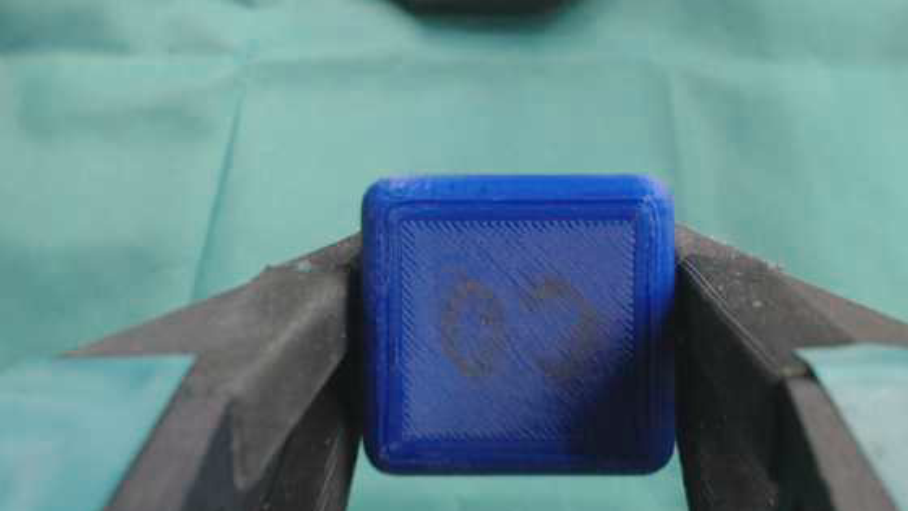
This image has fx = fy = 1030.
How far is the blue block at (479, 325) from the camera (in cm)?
13.9
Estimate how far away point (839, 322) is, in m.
0.12
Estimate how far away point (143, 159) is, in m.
0.52
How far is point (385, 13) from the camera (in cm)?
59.0
